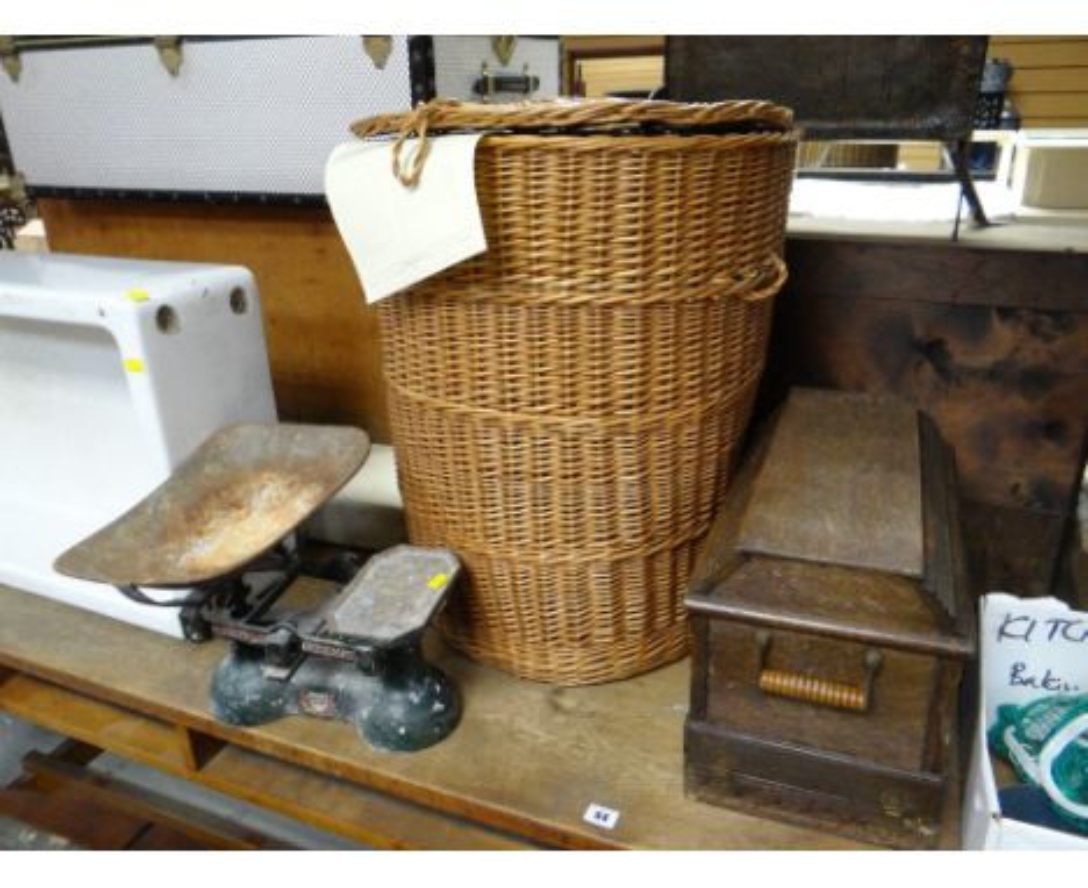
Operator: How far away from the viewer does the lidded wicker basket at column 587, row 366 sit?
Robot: Approximately 1067 millimetres.
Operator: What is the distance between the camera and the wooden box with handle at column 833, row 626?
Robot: Close to 978 millimetres.
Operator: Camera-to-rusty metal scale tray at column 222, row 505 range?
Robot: About 1259 millimetres from the camera.
